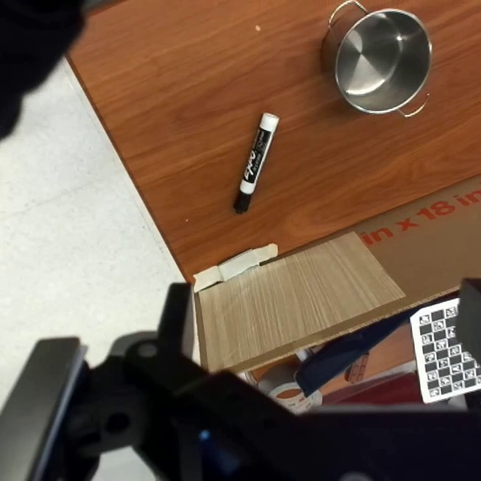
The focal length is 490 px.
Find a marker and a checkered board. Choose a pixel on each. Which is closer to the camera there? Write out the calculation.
Marker: pixel (256, 160), depth ≈ 56.1 cm
Checkered board: pixel (443, 348), depth ≈ 68.3 cm
Comparison: 56.1 < 68.3
Closer to the camera: marker
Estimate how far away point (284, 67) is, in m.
0.53
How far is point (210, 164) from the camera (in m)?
0.57
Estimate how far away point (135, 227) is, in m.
1.46
